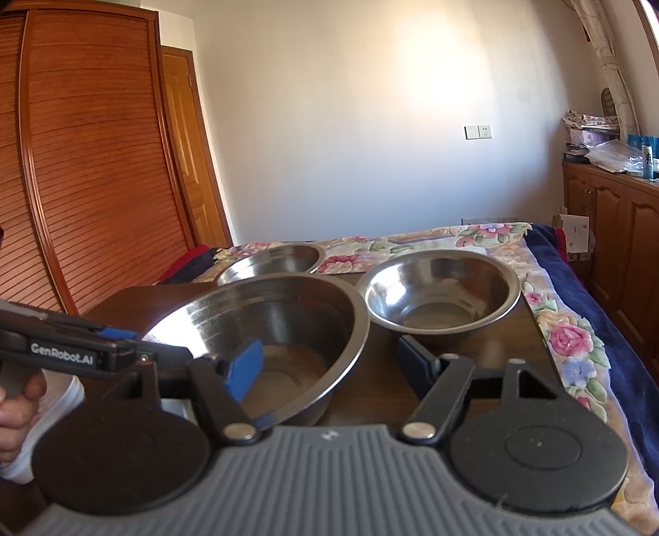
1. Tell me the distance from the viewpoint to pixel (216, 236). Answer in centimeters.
233.2 cm
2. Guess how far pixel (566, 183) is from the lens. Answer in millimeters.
1502 mm
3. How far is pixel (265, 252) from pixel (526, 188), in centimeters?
197.5 cm
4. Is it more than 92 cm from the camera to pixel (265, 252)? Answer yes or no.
No
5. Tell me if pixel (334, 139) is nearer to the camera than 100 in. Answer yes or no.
Yes
